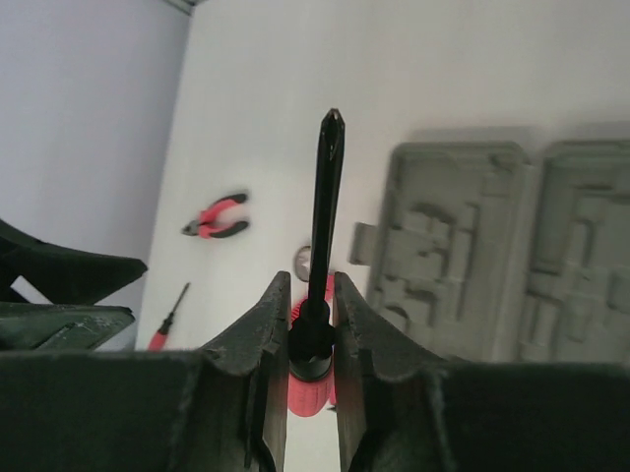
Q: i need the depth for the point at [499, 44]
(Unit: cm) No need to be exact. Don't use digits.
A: thirty-three centimetres
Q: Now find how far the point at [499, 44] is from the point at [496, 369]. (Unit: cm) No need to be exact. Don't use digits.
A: thirty-eight centimetres
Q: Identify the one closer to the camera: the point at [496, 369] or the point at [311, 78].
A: the point at [496, 369]
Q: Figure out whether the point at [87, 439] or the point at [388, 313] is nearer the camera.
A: the point at [87, 439]
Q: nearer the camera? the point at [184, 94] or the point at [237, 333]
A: the point at [237, 333]
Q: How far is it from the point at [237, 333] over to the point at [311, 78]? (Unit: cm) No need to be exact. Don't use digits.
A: forty-six centimetres
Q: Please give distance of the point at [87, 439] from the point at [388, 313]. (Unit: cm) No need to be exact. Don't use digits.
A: thirty-five centimetres
